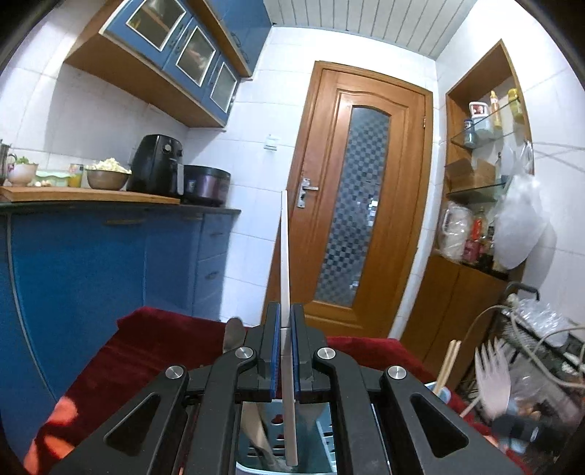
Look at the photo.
what depth is the point at (286,103) at
Answer:
124.0 centimeters.
Quick check: how far is the point at (361,345) from the point at (286,103)?
Answer:
141.5 centimeters.
The point at (348,195) is how far from the camera?
Answer:
128.3 centimeters.
How far away from the viewer does the point at (257,299) sit?
Answer:
144.6 centimeters.
Looking at this photo, what's the depth of the point at (451,223)?
Answer:
96.3 centimeters.
